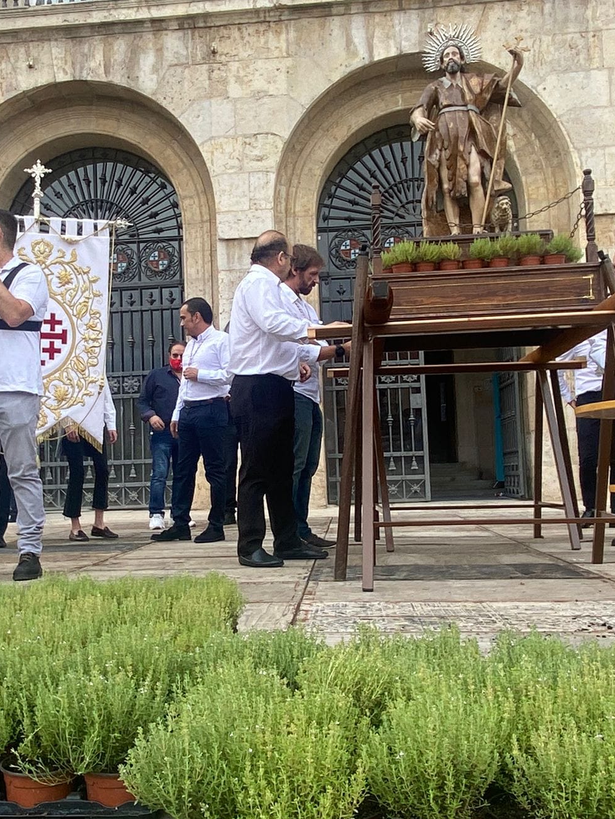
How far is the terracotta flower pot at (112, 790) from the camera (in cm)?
170.0
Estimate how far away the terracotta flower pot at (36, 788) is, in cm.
172.6
